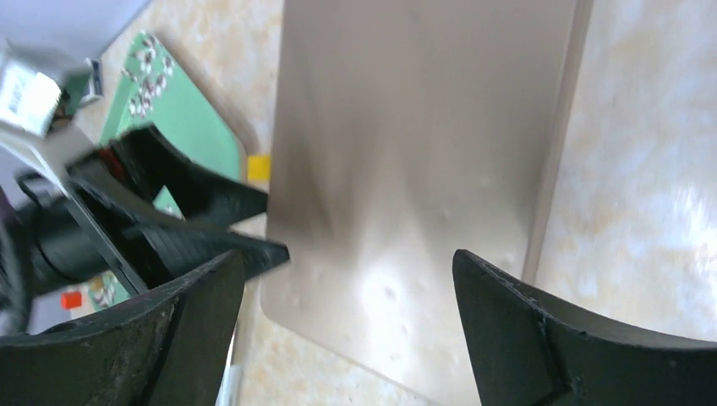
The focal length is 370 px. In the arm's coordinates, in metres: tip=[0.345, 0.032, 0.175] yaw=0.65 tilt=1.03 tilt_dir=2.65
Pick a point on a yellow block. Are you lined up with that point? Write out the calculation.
Yellow block: pixel (259, 161)
Spot straight below the gripper: (434, 242)
Offset right in the picture ≈ -0.203 m
Offset up in the picture ≈ 0.070 m
Picture right, in the arm's axes = (cos(yaw), sin(yaw)) = (cos(0.65), sin(0.65)) = (0.796, 0.605)
Picture up, in the arm's axes = (-sin(yaw), cos(yaw)) = (-0.605, 0.796)
Move = offset right × picture right + offset up × picture up = -0.203 × (0.796, 0.605) + 0.070 × (-0.605, 0.796) = (-0.204, -0.067) m
Target = tip + move = (0.345, 0.032) + (-0.204, -0.067) = (0.141, -0.035) m
Distance to move = √((-0.204)² + (-0.067)²) = 0.215 m
Lined up (within 0.02 m)? 0.215 ≥ 0.02, so no
